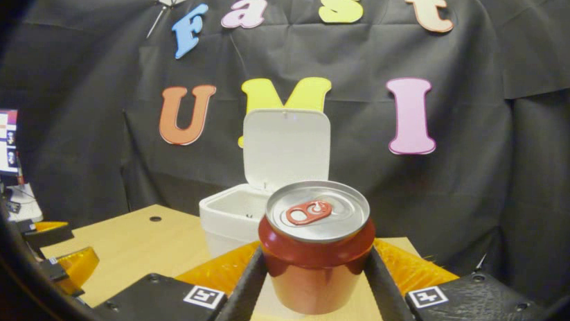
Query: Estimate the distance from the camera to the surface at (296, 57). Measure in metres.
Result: I'd estimate 0.789m.
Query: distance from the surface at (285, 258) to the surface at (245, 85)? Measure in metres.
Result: I get 0.855m.
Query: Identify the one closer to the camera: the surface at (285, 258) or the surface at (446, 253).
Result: The surface at (285, 258) is the nearer one.
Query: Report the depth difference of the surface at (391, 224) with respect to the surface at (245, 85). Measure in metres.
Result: That's about -0.119m.
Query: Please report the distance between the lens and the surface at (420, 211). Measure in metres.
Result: 0.678m from the camera.
